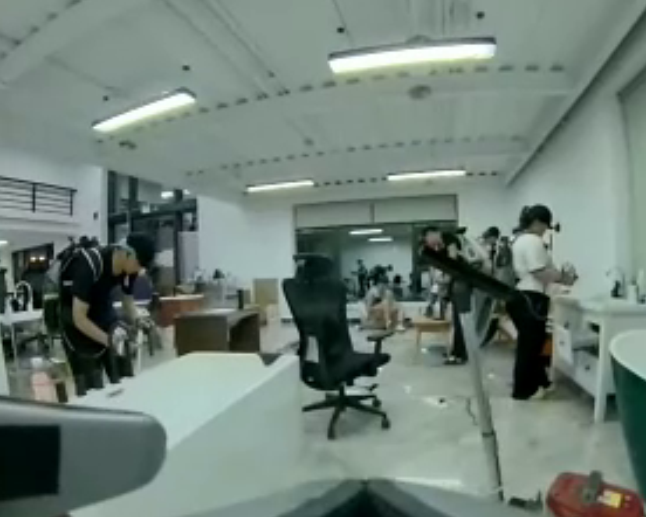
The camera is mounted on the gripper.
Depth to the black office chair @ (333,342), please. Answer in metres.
about 2.07m
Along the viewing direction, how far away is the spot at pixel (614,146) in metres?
about 2.40m
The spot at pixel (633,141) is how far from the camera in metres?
about 2.25m
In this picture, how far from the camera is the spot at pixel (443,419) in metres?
about 2.13m
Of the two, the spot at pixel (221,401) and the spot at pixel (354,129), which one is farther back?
the spot at pixel (354,129)
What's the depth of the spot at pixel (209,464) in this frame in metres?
about 1.03m
